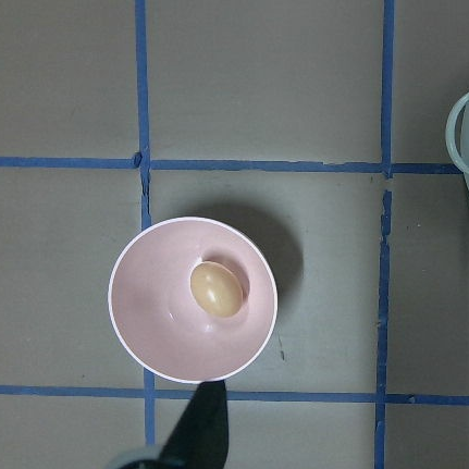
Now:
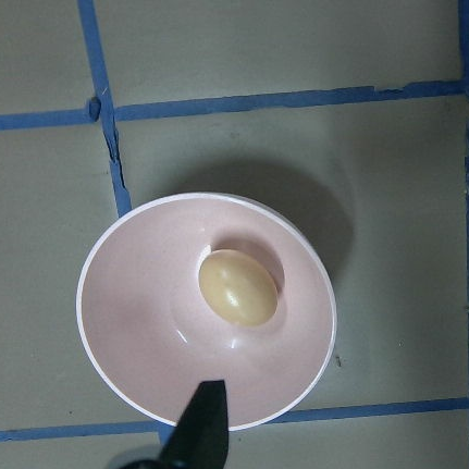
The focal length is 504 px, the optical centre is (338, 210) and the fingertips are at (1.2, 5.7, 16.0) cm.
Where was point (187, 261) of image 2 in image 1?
[184, 267]
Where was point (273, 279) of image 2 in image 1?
[242, 286]
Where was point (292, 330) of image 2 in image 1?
[247, 323]
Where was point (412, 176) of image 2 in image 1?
[345, 225]
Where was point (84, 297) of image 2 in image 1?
[113, 284]
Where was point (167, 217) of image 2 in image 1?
[174, 233]
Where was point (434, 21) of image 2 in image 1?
[365, 124]
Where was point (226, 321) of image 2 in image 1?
[204, 311]
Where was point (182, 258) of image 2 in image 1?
[181, 264]
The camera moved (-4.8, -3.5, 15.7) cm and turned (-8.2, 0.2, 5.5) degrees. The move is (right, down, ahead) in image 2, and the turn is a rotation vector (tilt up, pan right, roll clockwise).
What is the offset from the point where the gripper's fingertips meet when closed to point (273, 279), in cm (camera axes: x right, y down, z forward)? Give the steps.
In image 1: (242, 286)
Lens distortion: small
Corrected for the turn = (242, 286) rotated by (8.2, -0.2, -5.5) degrees = (246, 222)
Parallax in y = 222 − 279 = -57 px
Pixels from centre = 222 − 210 = 12 px
Depth = (focal length × move down − pixels from centre × move ahead) / parallax = (504 × (-3.5) − 12 × 15.7) / (-57) = (-1764 − 188.4) / (-57) = -1952.4 / (-57) = 34.3 cm
Right of the camera = (x − centre x) × depth / focal length = (273 − 338) × 34.3 / 504 = -4.4 cm
Down from the camera = (y − centre y) × depth / focal length = (279 − 210) × 34.3 / 504 = 4.7 cm
Offset = (right, down, depth) − fingertips = (-4.4, 4.7, 34.3) − (1.2, 5.7, 16.0) = (-5.6, -1.0, 18.3) cm
Would the fingertips close on that exact spot? no
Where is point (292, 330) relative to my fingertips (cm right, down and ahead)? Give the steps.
In image 1: (247, 323)
Lens distortion: small
Corrected for the turn = (247, 323) rotated by (8.2, -0.2, -5.5) degrees = (255, 257)
Parallax in y = 257 − 330 = -73 px
Pixels from centre = 257 − 210 = 47 px
Depth = (focal length × move down − pixels from centre × move ahead) / parallax = (504 × (-3.5) − 47 × 15.7) / (-73) = (-1764 − 737.9) / (-73) = -2501.9 / (-73) = 34.3 cm
Right of the camera = (x − centre x) × depth / focal length = (292 − 338) × 34.3 / 504 = -3.1 cm
Down from the camera = (y − centre y) × depth / focal length = (330 − 210) × 34.3 / 504 = 8.2 cm
Offset = (right, down, depth) − fingertips = (-3.1, 8.2, 34.3) − (1.2, 5.7, 16.0) = (-4.3, 2.5, 18.3) cm
Would the fingertips close on that exact spot? no
